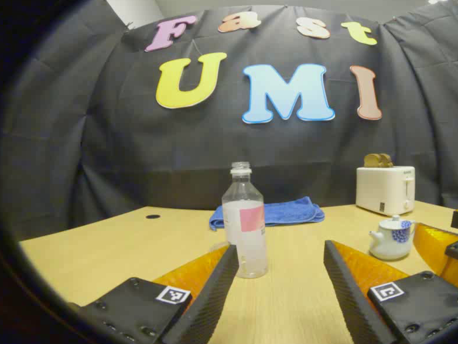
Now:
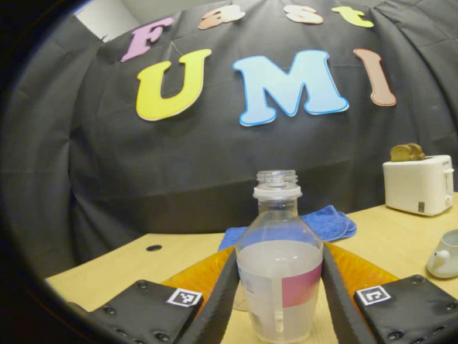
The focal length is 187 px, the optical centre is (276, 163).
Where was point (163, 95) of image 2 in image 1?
[181, 88]
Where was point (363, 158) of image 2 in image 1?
[343, 162]
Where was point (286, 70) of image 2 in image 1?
[287, 80]
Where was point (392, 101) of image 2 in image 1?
[377, 115]
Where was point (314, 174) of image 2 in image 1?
[296, 170]
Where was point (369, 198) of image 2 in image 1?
[343, 198]
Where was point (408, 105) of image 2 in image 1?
[393, 121]
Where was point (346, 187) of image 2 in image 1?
[323, 184]
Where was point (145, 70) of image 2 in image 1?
[167, 63]
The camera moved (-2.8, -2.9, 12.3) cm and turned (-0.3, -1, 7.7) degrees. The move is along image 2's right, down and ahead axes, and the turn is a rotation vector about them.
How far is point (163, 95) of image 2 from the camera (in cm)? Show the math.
Match in image 1: (181, 88)
Lens distortion: too large to triangulate
Depth ≈ 57.6 cm
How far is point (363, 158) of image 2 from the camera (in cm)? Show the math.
Match in image 1: (343, 162)
Lens distortion: too large to triangulate
Depth ≈ 59.0 cm
